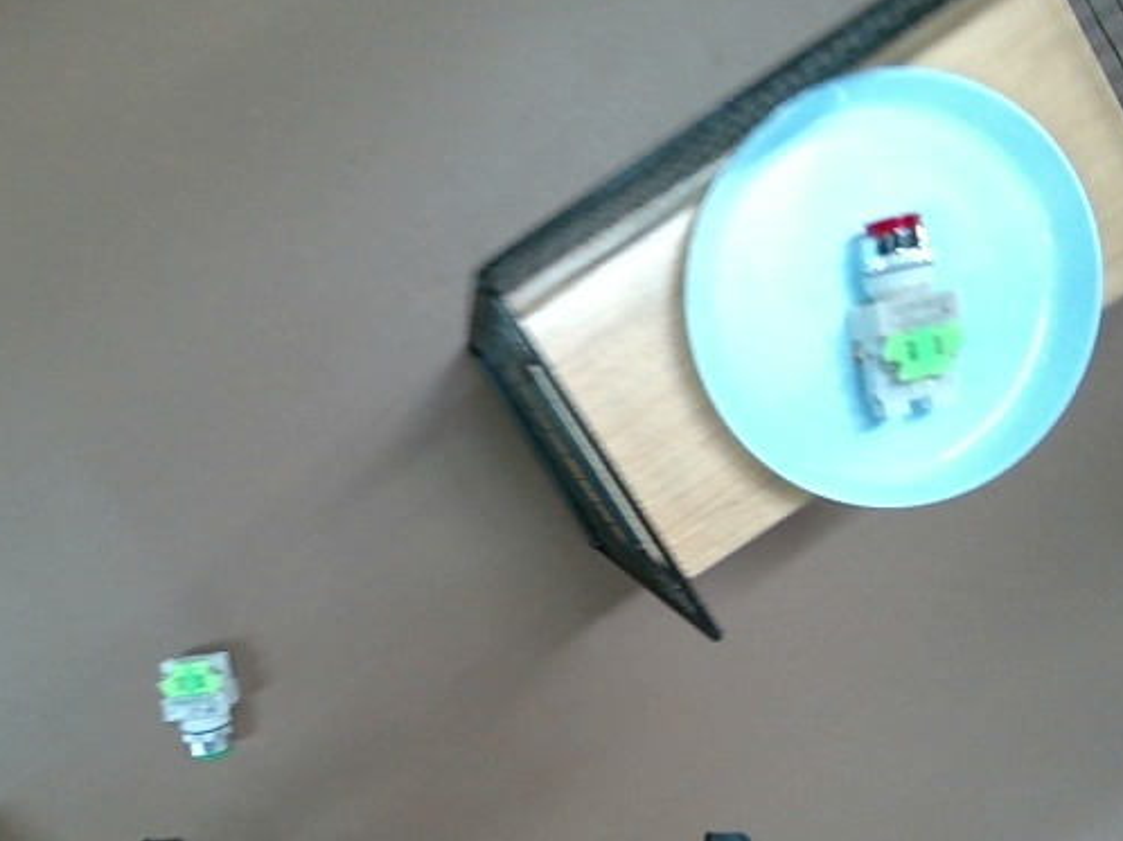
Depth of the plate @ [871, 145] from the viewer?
around 378 mm
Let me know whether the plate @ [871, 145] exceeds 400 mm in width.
no
